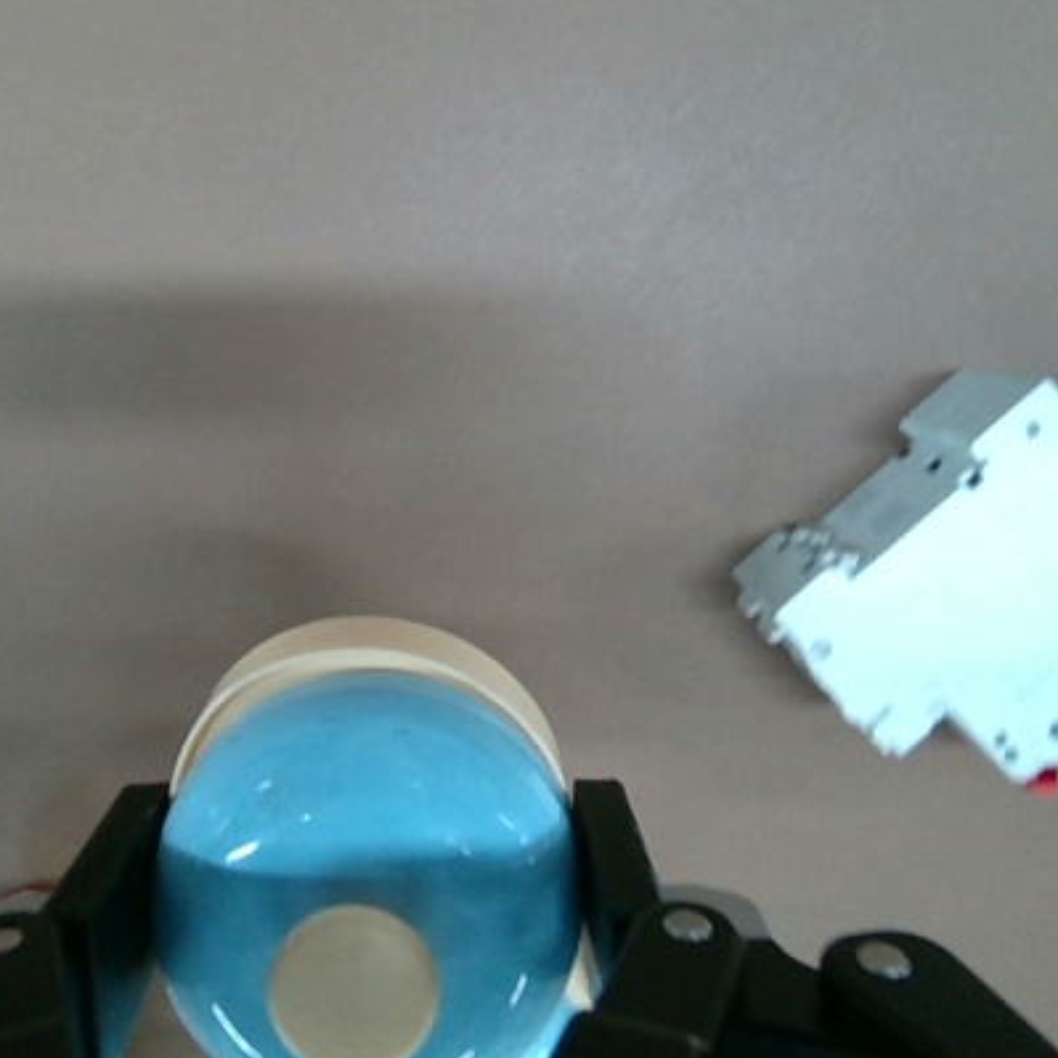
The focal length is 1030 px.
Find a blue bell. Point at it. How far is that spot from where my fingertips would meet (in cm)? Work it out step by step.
Where the fingertips would meet: pixel (370, 825), depth ≈ 16.4 cm
Blue bell: pixel (359, 886), depth ≈ 12.3 cm
Forward = object depth - fingertip depth = 12.3 - 16.4 = -4.1 cm
Right of the fingertips ≈ 0.1 cm
Down from the fingertips ≈ -0.7 cm
Straight-line distance = sqrt(forward^2 + right^2 + down^2) = sqrt((-4.1)^2 + 0.1^2 + (-0.7)^2) = 4.2 cm
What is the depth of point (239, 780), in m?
0.130
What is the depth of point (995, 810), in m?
0.255
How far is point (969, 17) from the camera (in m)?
0.225
